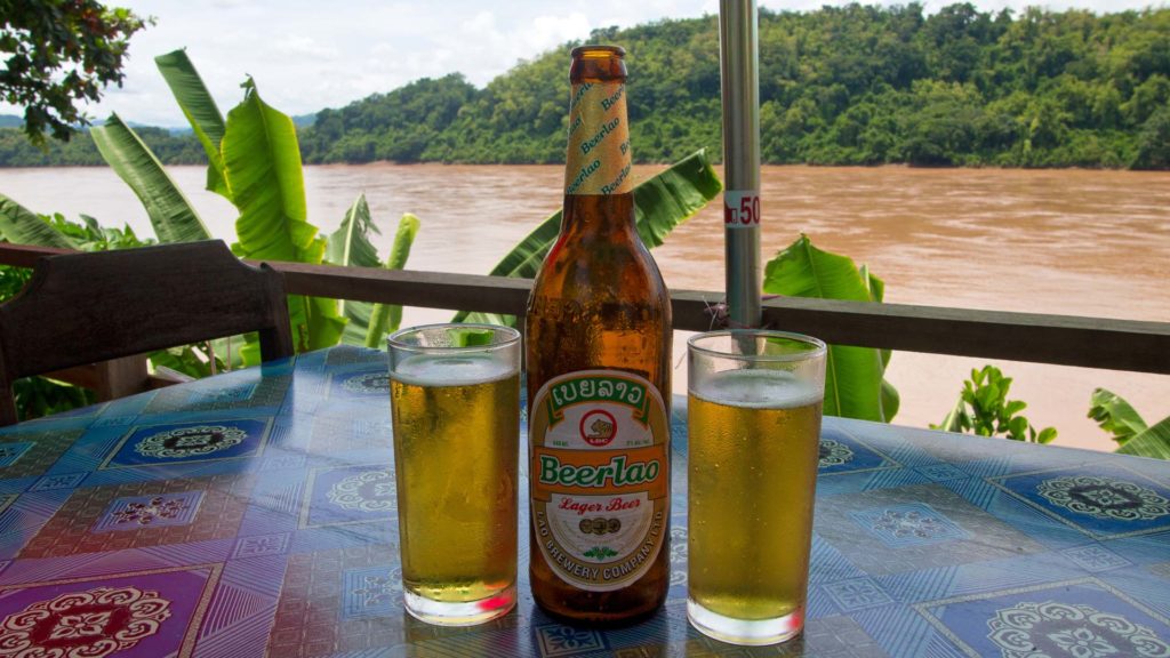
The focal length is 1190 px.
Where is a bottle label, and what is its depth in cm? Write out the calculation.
Pixel: (599, 475)
Edges: (596, 370), (601, 591)
Span in pixels = √((601 - 596)² + (591 - 370)²) = 221 px
True span ≈ 10.8 cm
Depth = focal length × true span / span in pixels = 1190 × 10.8 / 221 = 58.2 cm
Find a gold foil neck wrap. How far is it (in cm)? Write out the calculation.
Pixel: (598, 141)
Edges: (598, 82), (598, 193)
Span in pixels = 193 - 82 = 111 px
True span ≈ 5.5 cm
Depth = focal length × true span / span in pixels = 1190 × 5.5 / 111 = 59.0 cm
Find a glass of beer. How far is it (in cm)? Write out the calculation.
Pixel: (752, 481)
Edges: (745, 643), (758, 331)
Span in pixels = √((758 - 745)² + (643 - 331)²) = 312 px
True span ≈ 15.3 cm
Depth = focal length × true span / span in pixels = 1190 × 15.3 / 312 = 58.4 cm
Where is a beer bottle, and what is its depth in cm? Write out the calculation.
Pixel: (596, 378)
Edges: (596, 46), (601, 622)
Span in pixels = √((601 - 596)² + (622 - 46)²) = 576 px
True span ≈ 28.8 cm
Depth = focal length × true span / span in pixels = 1190 × 28.8 / 576 = 59.5 cm
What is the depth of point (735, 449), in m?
0.582
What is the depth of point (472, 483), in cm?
60.8
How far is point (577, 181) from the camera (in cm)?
59.2
